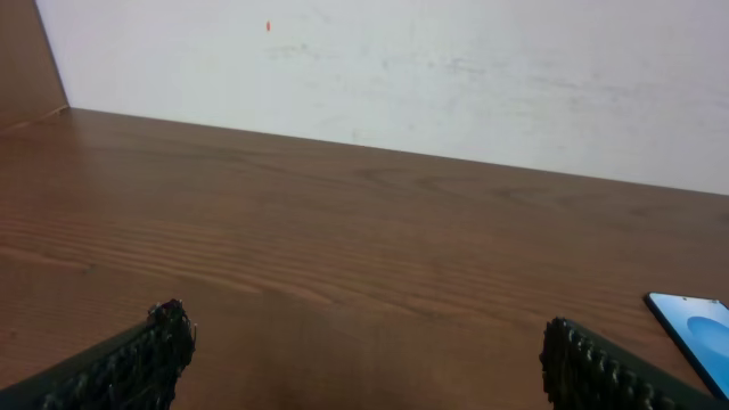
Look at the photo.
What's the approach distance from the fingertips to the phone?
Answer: About 18.9 centimeters.
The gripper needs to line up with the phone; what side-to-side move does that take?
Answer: Right by 30.2 centimeters.
